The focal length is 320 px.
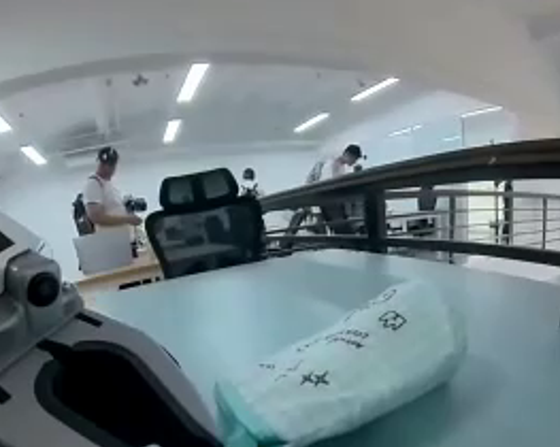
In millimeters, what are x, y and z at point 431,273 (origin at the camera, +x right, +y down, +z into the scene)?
(313, 89, 647)

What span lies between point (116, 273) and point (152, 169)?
168.78 inches

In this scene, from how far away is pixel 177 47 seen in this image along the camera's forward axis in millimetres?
2851

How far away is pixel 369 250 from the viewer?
1.11 metres

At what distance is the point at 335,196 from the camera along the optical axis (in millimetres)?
1327

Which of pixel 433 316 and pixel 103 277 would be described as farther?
pixel 103 277

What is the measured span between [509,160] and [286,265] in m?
0.60

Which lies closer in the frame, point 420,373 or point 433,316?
point 420,373

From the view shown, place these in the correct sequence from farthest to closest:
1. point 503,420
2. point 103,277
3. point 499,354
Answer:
point 103,277 > point 499,354 > point 503,420

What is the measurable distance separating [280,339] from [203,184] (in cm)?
119.0

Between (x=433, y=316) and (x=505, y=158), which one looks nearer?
(x=433, y=316)

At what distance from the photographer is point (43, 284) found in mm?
128

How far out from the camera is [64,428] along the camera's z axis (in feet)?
0.29

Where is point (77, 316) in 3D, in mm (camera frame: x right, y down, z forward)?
(-113, 46, 154)

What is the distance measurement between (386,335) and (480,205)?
502.4cm

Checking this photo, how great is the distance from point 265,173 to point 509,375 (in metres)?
5.93

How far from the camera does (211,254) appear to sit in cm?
141.9

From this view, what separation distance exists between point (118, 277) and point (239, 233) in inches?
28.71

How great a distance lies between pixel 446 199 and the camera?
13.954ft

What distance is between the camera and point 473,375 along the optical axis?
0.24 m

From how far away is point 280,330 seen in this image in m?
0.39

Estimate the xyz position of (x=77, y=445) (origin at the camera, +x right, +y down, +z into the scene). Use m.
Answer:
(-0.076, 0.078, 0.085)

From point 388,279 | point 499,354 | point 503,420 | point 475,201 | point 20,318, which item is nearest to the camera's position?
point 20,318
